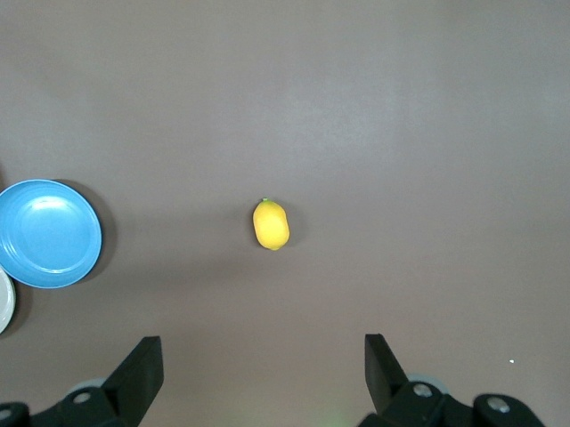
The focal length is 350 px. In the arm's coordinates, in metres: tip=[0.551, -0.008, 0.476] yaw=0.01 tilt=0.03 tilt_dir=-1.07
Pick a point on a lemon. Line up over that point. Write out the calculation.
Lemon: pixel (270, 218)
Going straight down, the gripper lands at: (275, 214)
Error right in the image ≈ -0.008 m
Error up in the image ≈ -0.005 m
Image right, in the arm's axes = (cos(yaw), sin(yaw)) = (cos(0.01), sin(0.01)) = (1.000, 0.010)
Image up, in the arm's axes = (-sin(yaw), cos(yaw)) = (-0.010, 1.000)
Move = error right × image right + error up × image up = -0.008 × (1.000, 0.010) + (-0.005) × (-0.010, 1.000) = (-0.008, -0.005) m
Target = tip + move = (0.551, -0.008) + (-0.008, -0.005) = (0.543, -0.013) m
Length of the move = √((-0.008)² + (-0.005)²) = 0.009 m
Lined up to begin with (within 0.02 m)? 0.009 < 0.02, so yes
